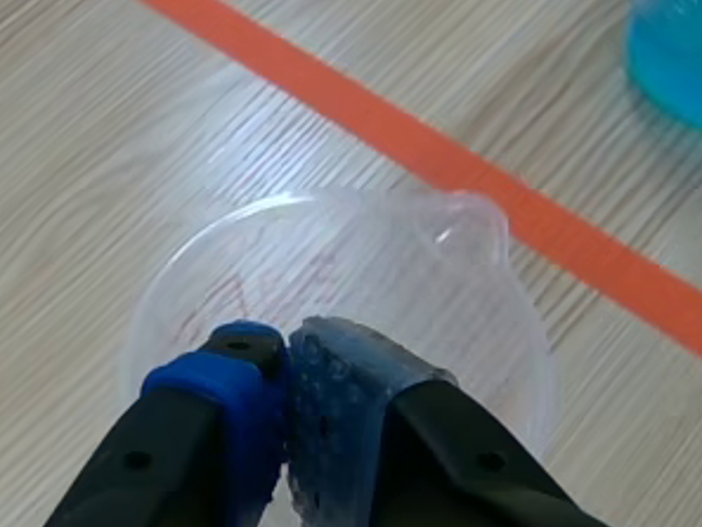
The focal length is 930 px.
depth of the surface at (x=691, y=405) (centimetres) = 29
the surface at (x=17, y=426) distance from viewpoint (centimetres) = 29
estimated depth of the surface at (x=48, y=272) (centimetres) = 32
the surface at (x=265, y=34) / the surface at (x=76, y=135) distance (centimetres) = 9
